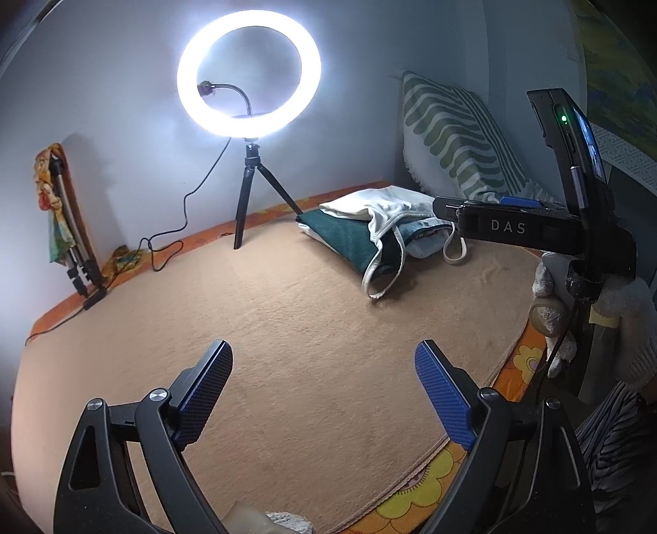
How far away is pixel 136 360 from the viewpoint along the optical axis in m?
0.248

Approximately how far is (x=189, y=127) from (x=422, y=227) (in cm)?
48.4

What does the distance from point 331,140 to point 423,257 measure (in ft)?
1.346

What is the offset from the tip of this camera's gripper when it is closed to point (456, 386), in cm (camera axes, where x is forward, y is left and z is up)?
(-5.8, -4.6, -0.5)

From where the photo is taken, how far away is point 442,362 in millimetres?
87

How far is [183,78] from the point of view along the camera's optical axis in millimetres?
274

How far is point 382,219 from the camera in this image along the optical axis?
0.360 metres

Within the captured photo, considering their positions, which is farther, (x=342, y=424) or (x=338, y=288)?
(x=338, y=288)

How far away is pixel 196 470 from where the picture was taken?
0.512ft

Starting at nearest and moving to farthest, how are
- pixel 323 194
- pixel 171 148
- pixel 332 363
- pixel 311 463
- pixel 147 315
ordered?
pixel 311 463 → pixel 332 363 → pixel 147 315 → pixel 171 148 → pixel 323 194

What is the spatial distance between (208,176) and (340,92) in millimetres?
388

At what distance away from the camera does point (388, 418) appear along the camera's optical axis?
0.202 metres

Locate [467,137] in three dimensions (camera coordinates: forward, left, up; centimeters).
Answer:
(61.2, -45.1, 42.2)

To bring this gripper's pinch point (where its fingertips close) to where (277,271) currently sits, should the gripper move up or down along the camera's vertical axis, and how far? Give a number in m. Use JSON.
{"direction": "up", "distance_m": 0.036}

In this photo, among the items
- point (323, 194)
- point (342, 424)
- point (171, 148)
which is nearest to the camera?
point (342, 424)

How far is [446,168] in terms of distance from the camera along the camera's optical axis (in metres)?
0.659

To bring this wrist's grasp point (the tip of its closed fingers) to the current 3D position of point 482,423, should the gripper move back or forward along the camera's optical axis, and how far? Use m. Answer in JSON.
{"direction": "back", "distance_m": 0.075}

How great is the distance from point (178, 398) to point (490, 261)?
0.463 meters

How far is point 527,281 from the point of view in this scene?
1.080ft

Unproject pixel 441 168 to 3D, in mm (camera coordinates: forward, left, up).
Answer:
(672, -363, 322)

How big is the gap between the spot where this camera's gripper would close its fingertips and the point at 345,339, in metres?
0.156

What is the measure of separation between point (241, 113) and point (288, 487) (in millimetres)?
545

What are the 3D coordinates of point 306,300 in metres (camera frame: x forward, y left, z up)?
(0.329, 0.022, -0.037)

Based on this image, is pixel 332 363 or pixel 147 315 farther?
pixel 147 315

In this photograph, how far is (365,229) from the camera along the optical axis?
37.0 cm

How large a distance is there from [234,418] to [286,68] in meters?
0.569
